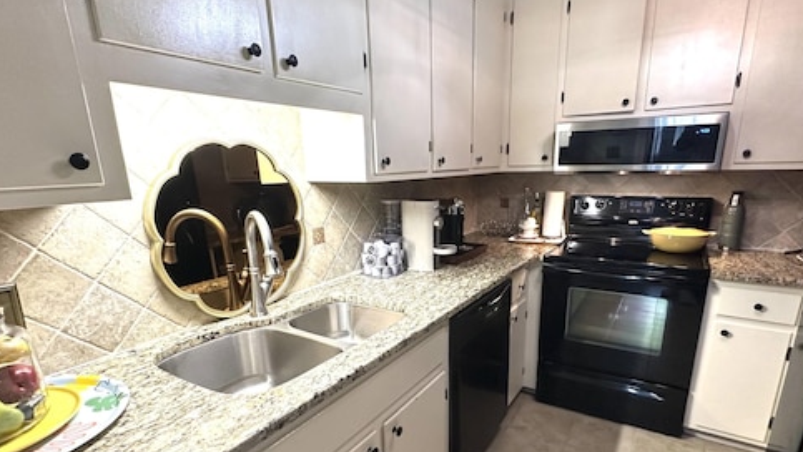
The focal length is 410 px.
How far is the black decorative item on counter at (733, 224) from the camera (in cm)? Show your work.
Endpoints: (736, 190), (728, 250)
Physical span ~ 33.6 cm
Span in pixels = sqrt((736 - 728)**2 + (250 - 190)**2) = 61 px
Depth = focal length * physical span / span in pixels = 410 * 33.6 / 61 = 225.8 cm
